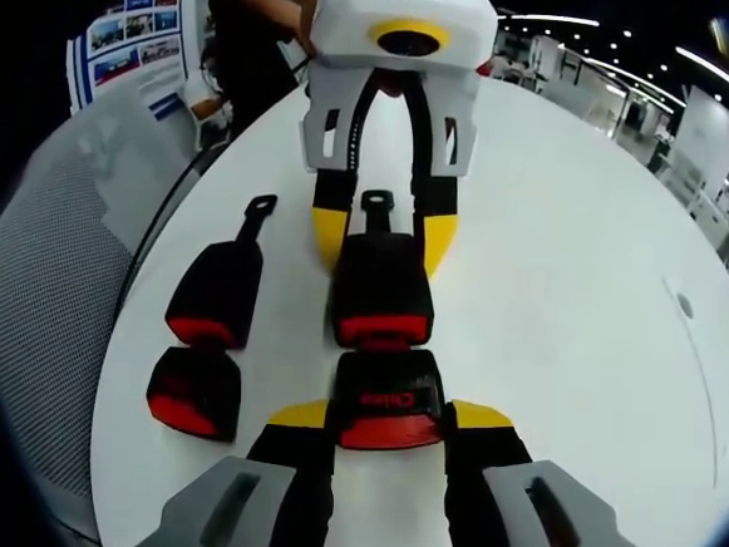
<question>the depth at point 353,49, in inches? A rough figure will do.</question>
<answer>3 in</answer>
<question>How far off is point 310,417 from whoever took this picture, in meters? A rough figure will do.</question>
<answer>0.09 m</answer>
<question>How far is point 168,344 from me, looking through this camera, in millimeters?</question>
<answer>146 mm</answer>
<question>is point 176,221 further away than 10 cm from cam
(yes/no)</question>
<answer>Yes</answer>
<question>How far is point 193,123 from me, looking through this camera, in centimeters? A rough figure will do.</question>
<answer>160 cm</answer>
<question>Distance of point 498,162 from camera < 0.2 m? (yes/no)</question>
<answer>No</answer>
